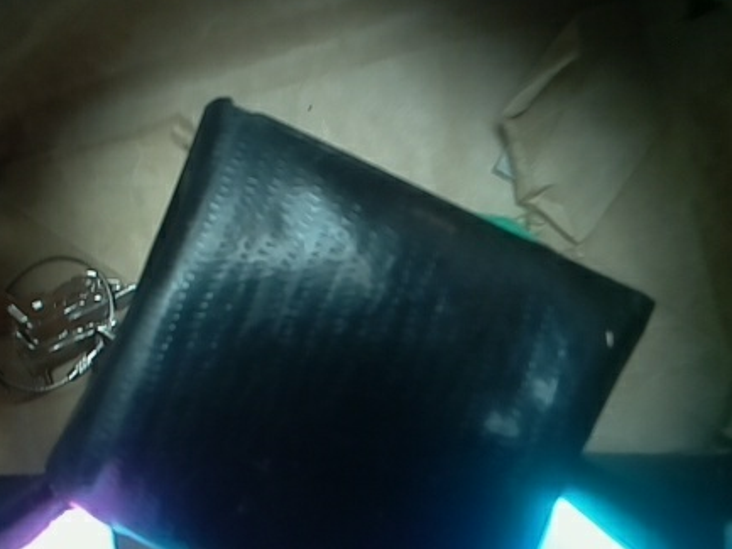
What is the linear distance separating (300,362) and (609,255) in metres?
0.149

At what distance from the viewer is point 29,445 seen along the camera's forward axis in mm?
189

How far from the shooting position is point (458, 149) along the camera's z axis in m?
0.190

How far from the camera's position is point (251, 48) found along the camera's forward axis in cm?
18.6

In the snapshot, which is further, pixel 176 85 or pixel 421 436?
pixel 176 85

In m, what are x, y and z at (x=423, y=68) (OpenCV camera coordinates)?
(0.019, -0.068, 0.189)

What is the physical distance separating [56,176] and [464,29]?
0.150m

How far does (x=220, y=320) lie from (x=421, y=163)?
0.134 metres

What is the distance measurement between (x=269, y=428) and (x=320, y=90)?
0.478 feet

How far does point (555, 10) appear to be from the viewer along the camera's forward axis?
0.618 feet

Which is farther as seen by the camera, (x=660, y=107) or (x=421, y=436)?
(x=660, y=107)

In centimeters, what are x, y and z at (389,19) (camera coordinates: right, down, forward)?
(0.8, -8.3, 18.6)

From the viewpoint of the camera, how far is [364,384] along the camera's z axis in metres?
0.070

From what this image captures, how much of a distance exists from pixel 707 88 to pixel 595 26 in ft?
0.128

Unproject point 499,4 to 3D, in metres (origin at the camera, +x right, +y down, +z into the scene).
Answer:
(0.043, -0.087, 0.187)

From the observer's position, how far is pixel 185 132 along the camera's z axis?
19.2 cm

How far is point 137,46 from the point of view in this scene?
0.178m

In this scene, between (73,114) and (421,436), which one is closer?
(421,436)

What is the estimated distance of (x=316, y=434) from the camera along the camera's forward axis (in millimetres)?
70

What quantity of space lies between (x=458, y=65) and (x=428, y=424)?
0.149m

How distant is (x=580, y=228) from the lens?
18.9 cm
